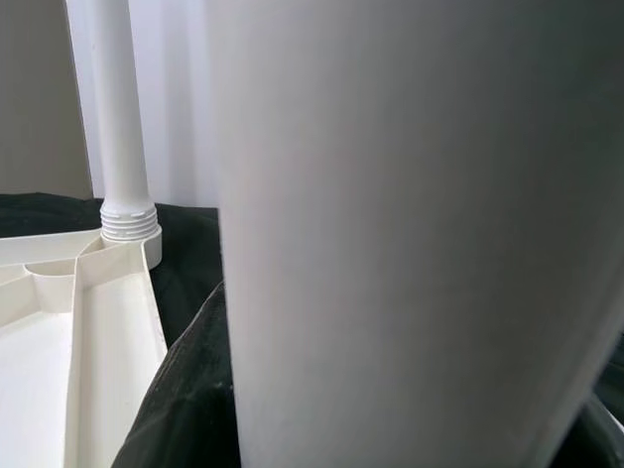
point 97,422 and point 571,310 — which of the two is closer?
point 571,310

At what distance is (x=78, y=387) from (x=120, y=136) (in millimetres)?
222

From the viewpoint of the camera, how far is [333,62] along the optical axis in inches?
1.76

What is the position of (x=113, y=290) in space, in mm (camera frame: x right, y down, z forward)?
(-165, 46, 332)

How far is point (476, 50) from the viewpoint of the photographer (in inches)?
1.68

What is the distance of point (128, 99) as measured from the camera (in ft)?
1.164

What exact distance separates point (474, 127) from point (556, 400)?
4.8 cm

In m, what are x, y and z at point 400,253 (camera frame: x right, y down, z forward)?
(0.011, 0.002, 0.052)

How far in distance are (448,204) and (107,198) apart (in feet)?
1.269

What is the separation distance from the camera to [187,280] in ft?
1.183

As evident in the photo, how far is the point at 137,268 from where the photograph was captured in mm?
362

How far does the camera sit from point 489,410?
6.2 centimetres

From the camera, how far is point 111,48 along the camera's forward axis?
1.113 feet

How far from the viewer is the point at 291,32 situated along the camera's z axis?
0.044 meters

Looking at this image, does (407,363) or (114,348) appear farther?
(114,348)

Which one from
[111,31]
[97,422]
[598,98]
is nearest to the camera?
[598,98]

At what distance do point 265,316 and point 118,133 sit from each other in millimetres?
357

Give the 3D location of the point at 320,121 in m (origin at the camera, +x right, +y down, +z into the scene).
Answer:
(0.001, -0.013, 0.047)

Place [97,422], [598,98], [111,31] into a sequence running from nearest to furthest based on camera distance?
1. [598,98]
2. [97,422]
3. [111,31]

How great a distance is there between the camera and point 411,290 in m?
0.053

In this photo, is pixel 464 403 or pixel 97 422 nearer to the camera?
pixel 464 403

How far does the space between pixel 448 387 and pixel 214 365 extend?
0.121 feet
